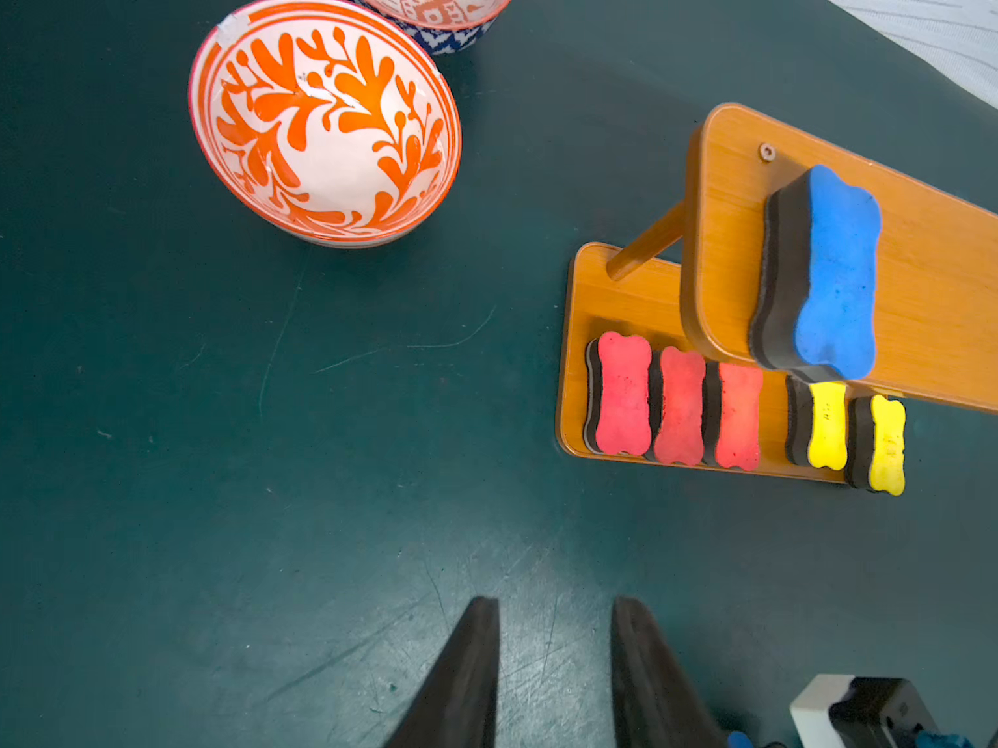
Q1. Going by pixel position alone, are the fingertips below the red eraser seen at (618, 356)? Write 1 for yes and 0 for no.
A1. 1.

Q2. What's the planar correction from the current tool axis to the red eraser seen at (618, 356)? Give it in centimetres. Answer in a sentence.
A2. You'd move 3.8 centimetres right and 2.3 centimetres down.

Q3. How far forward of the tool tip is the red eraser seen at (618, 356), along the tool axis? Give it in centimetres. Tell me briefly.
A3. Approx. 18.6 centimetres.

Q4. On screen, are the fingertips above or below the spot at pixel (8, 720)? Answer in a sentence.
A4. In the image, the fingertips are above the spot at pixel (8, 720).

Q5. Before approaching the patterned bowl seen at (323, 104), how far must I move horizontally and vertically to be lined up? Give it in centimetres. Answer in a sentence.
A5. Jog 12.6 centimetres left and 10.5 centimetres up.

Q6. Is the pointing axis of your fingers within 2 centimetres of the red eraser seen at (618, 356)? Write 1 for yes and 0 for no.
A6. 0

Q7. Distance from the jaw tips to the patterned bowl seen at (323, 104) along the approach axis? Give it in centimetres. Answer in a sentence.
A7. That'd be 21.0 centimetres.

